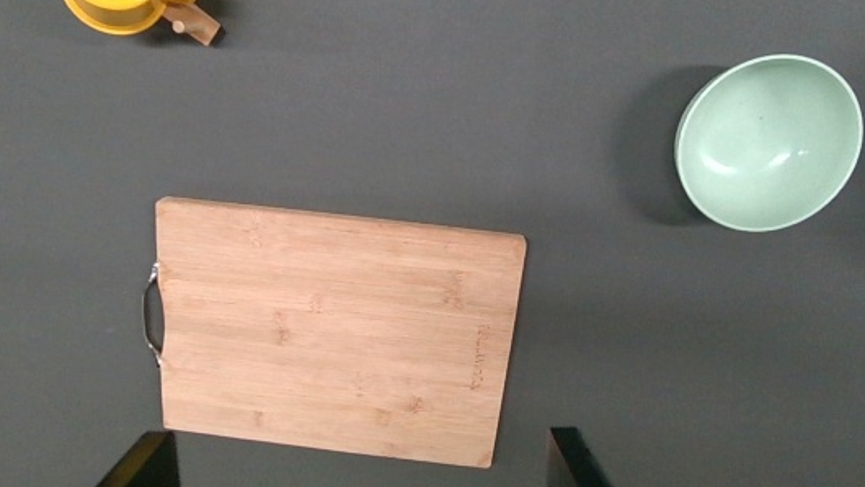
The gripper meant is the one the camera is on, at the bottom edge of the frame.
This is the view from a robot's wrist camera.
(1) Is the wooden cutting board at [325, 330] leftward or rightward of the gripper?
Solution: Left.
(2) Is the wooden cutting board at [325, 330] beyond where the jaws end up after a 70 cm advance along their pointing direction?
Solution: No.
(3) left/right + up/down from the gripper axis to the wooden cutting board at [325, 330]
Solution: Left 6.4 cm, down 6.8 cm.
